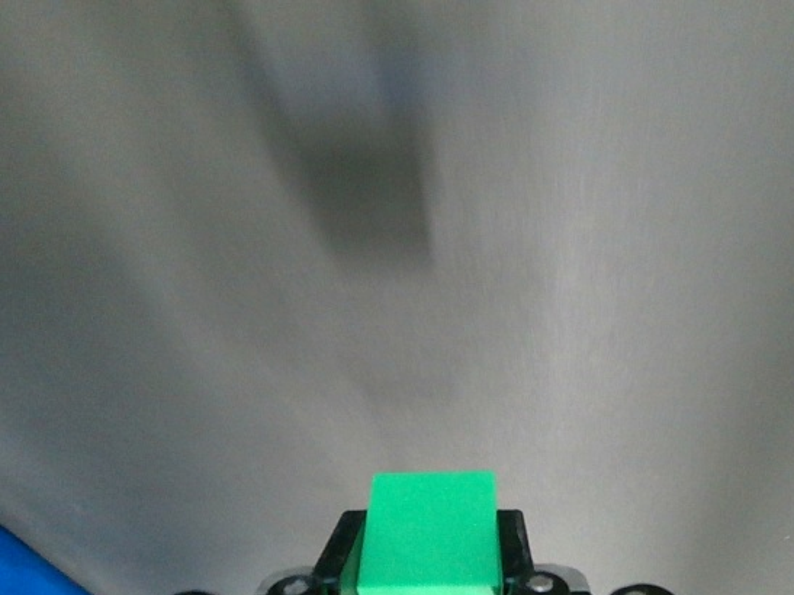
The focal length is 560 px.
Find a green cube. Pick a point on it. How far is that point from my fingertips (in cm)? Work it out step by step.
Where the fingertips would meet: pixel (433, 567), depth ~ 16.4 cm
Green cube: pixel (430, 552), depth ~ 13.6 cm
Forward = object depth - fingertip depth = 13.6 - 16.4 = -2.8 cm
Right of the fingertips ~ 0.1 cm
Down from the fingertips ~ -1.4 cm
Straight-line distance = sqrt(forward**2 + right**2 + down**2) = sqrt((-2.8)**2 + 0.1**2 + (-1.4)**2) = 3.1 cm
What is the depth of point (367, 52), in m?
0.17
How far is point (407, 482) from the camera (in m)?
0.15
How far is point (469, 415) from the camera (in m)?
0.27
